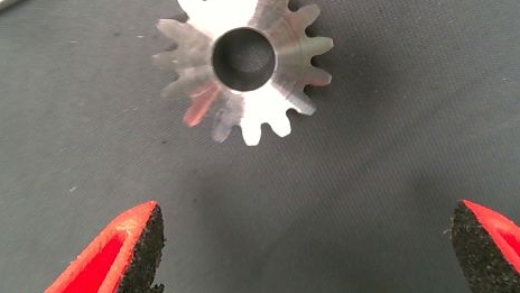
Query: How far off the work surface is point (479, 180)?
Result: Relative to the work surface, the height of point (479, 180) is 0.00 m.
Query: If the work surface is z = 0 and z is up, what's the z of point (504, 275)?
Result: Relative to the work surface, the height of point (504, 275) is 0.06 m.
